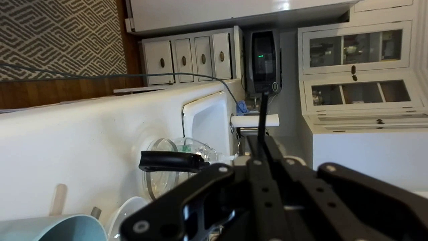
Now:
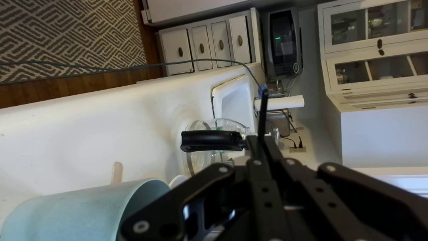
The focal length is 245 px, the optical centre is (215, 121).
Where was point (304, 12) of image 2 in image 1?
[285, 34]
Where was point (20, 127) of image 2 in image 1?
out of view
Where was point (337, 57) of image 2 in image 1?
[314, 79]
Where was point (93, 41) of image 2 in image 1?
[70, 45]
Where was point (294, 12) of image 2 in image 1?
[276, 33]
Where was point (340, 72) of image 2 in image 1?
[316, 93]
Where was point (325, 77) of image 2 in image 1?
[302, 98]
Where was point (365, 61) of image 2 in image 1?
[340, 85]
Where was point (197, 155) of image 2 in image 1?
[160, 174]
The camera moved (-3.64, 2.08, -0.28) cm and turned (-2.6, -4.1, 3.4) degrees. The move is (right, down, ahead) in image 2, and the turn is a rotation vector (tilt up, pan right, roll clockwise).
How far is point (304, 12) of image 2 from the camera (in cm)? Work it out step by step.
Same point in image 1: (285, 34)
Lens distortion: small
Without the rotation = (285, 34) rotated by (2.6, 4.1, -3.4) degrees = (300, 14)
Shift in x = 300 - 304 = -4 px, too small to triangulate
Depth ≈ 215.2 cm
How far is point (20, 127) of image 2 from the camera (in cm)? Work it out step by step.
Same point in image 1: out of view, so can't triangulate
Depth ≈ 22.4 cm
